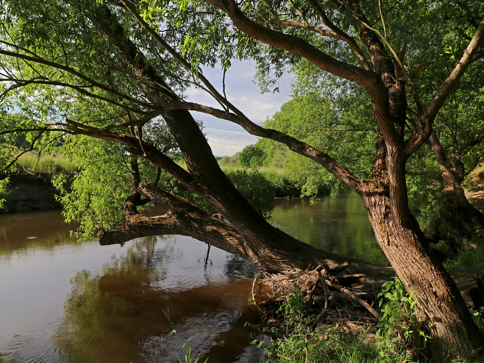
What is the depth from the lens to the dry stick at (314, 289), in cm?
449.6
